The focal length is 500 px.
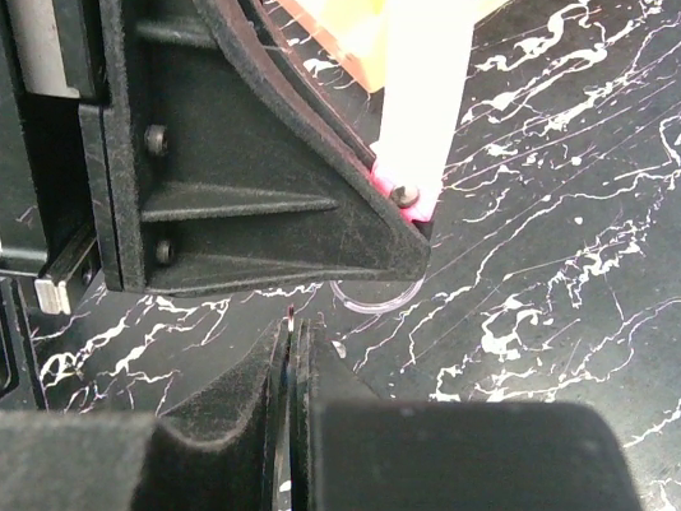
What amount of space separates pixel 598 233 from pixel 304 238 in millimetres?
269

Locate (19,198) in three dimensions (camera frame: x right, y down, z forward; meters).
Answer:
(-0.063, -0.011, 0.096)

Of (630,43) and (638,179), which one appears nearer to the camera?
(638,179)

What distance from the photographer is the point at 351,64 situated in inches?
17.66

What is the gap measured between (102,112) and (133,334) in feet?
1.14

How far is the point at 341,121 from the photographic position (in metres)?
0.13

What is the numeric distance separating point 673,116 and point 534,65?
10.9 cm

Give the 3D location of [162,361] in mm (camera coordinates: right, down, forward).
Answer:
(-141, 84, 388)

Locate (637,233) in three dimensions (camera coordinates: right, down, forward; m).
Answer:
(0.190, -0.014, 0.328)

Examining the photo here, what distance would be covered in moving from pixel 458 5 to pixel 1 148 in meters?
0.10

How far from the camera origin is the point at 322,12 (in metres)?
0.46

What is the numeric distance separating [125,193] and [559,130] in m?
0.35

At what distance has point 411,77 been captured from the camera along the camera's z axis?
0.13m

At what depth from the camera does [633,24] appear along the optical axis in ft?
1.32

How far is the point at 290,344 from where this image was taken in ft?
0.39

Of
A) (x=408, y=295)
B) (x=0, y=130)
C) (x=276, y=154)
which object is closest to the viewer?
(x=0, y=130)

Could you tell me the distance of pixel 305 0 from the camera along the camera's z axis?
49.6 centimetres

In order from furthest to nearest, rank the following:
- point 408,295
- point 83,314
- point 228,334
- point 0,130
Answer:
point 83,314, point 228,334, point 408,295, point 0,130

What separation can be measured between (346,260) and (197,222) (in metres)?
0.04

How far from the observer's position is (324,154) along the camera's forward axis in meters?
0.12

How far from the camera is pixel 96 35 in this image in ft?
0.29

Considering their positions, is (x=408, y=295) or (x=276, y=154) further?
(x=408, y=295)

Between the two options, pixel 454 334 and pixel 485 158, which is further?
pixel 485 158
